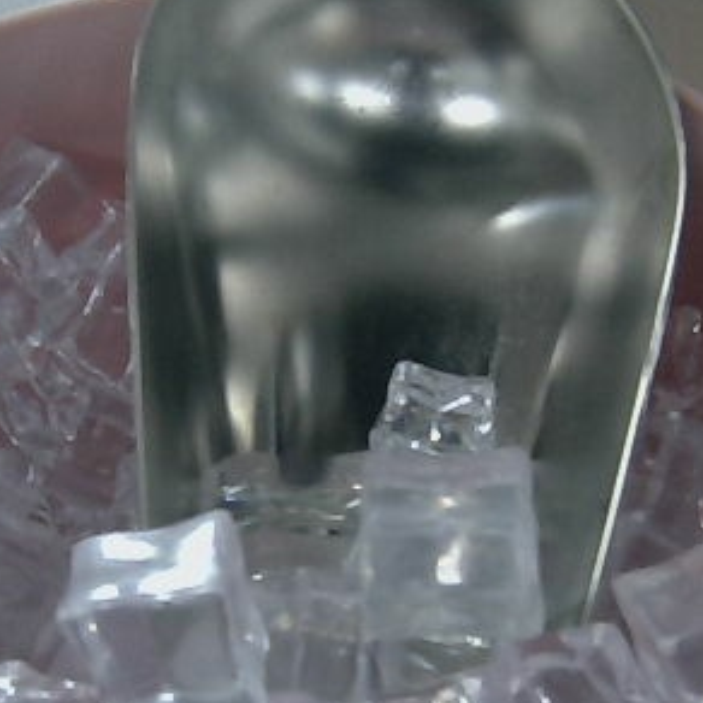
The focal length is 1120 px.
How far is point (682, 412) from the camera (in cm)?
21.0
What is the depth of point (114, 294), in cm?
21.6
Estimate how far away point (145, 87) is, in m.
0.189
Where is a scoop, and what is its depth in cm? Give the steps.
Position in the image: (408, 150)
Edge pixels: (129, 193), (667, 288)
Span in the image = √((667 − 129)² + (288 − 193)²) = 546 px
Real span ≈ 9.6 cm
Distance = focal length × real span / span in the image = 1120 × 9.6 / 546 = 19.7 cm
